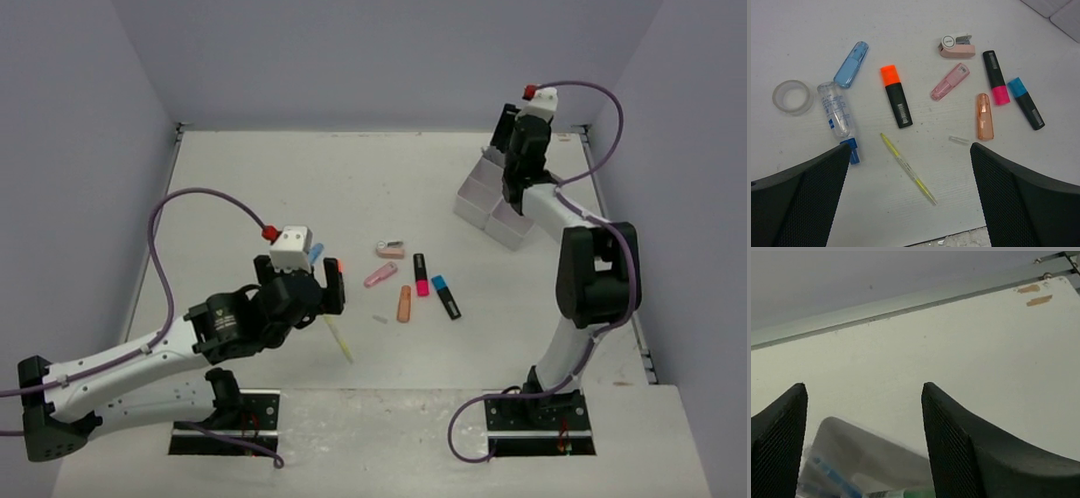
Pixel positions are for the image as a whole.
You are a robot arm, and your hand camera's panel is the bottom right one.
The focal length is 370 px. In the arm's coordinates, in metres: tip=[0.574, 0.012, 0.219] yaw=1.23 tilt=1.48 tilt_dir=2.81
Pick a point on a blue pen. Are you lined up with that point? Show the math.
Blue pen: pixel (851, 493)
Spot straight below the gripper: (879, 443)
Gap right in the image ≈ -0.020 m
Gap up in the image ≈ -0.021 m
Image right, in the arm's axes = (cos(yaw), sin(yaw)) = (cos(1.23), sin(1.23)) = (0.334, 0.942)
Image up, in the arm's axes = (-sin(yaw), cos(yaw)) = (-0.942, 0.334)
Move = gap right × image right + gap up × image up = -0.020 × (0.334, 0.942) + (-0.021) × (-0.942, 0.334) = (0.013, -0.026) m
Target = tip + move = (0.574, 0.012) + (0.013, -0.026) = (0.587, -0.014) m
Length of the move = √(0.013² + (-0.026)²) = 0.029 m
Lined up (within 0.02 m)? 0.029 ≥ 0.02, so no
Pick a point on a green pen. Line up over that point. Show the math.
Green pen: pixel (912, 493)
Spot straight below the gripper: (879, 443)
Gap right in the image ≈ 0.017 m
Gap up in the image ≈ -0.021 m
Image right, in the arm's axes = (cos(yaw), sin(yaw)) = (cos(1.23), sin(1.23)) = (0.334, 0.942)
Image up, in the arm's axes = (-sin(yaw), cos(yaw)) = (-0.942, 0.334)
Move = gap right × image right + gap up × image up = 0.017 × (0.334, 0.942) + (-0.021) × (-0.942, 0.334) = (0.025, 0.009) m
Target = tip + move = (0.574, 0.012) + (0.025, 0.009) = (0.599, 0.021) m
Length of the move = √(0.025² + 0.009²) = 0.027 m
Lined up to begin with (within 0.02 m)? 0.027 ≥ 0.02, so no
